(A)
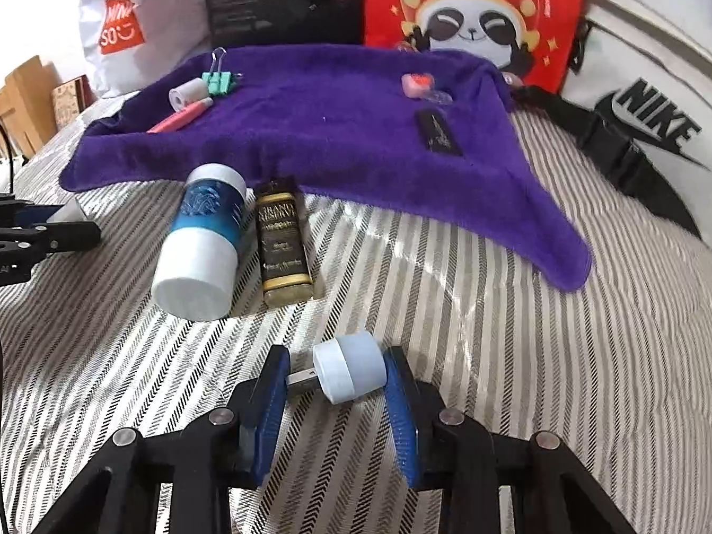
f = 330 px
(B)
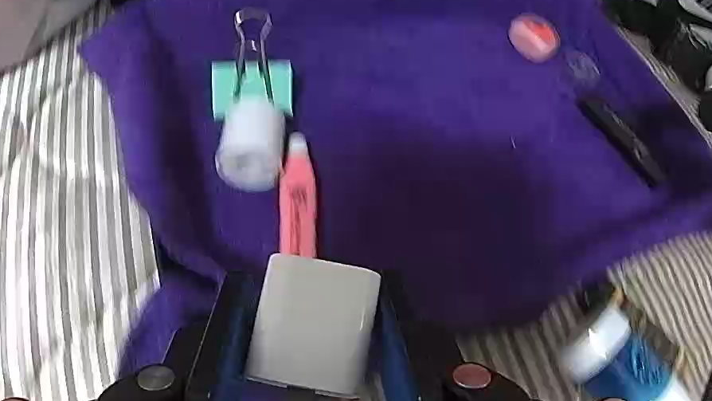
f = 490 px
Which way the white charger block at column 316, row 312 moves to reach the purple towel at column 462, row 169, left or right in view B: right.
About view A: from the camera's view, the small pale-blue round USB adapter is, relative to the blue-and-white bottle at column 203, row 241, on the right.
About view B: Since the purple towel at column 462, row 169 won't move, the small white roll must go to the right in the image to meet it.
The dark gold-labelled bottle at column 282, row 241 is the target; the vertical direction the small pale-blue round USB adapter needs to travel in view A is up.
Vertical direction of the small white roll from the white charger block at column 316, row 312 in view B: up
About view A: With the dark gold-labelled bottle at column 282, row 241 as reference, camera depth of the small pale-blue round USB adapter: closer.
